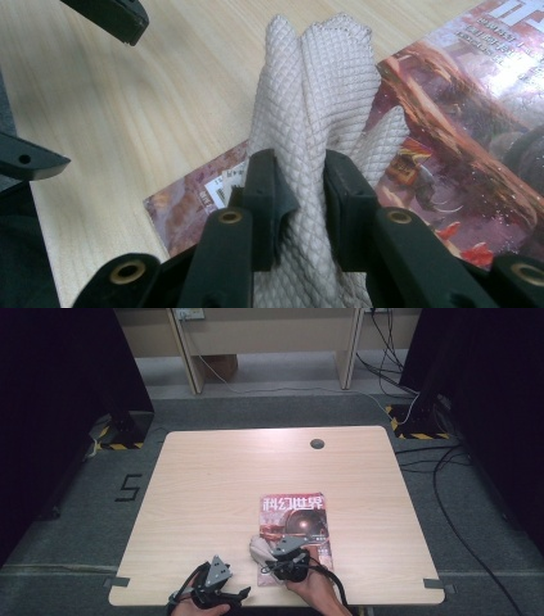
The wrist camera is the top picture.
The estimated depth of the cloth at (321, 96) from the camera is 8.9 cm.
Of the two, the point at (111, 49) and the magazine at (462, 129), the one nearest the camera is the magazine at (462, 129).
The cloth at (321, 96) lies at a distance from the magazine at (462, 129) of about 7.6 cm.
